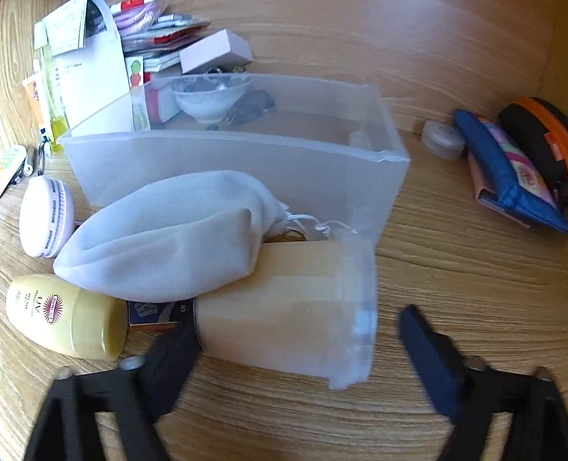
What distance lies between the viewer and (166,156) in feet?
0.488

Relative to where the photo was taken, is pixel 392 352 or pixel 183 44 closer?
pixel 392 352

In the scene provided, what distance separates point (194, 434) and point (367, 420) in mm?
83

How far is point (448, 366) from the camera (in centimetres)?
6.1

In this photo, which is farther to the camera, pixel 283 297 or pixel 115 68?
pixel 115 68

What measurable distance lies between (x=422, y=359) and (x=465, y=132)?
0.314 meters

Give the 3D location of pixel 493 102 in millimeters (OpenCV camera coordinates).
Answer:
(301, -193, 265)

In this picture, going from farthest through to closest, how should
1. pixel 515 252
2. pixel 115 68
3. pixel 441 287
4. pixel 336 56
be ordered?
pixel 336 56
pixel 115 68
pixel 515 252
pixel 441 287

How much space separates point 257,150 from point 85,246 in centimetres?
9.9

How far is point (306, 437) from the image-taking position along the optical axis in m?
0.096

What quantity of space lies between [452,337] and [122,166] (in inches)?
9.69

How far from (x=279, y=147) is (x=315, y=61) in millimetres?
262

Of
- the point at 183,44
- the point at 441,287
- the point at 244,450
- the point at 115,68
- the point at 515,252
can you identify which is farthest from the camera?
the point at 183,44

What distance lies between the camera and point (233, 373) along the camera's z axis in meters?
0.118

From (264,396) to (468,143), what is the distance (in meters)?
0.342

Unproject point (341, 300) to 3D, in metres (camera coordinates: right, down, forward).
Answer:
(0.020, 0.025, 0.090)

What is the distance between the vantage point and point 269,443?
0.304ft

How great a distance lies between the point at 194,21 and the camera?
25.6 centimetres

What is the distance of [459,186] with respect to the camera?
0.831 ft

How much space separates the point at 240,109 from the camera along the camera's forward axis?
27.7 centimetres

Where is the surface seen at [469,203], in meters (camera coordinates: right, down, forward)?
(0.195, -0.030, 0.232)

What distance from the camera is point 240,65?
31.0 cm

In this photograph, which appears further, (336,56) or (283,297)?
(336,56)
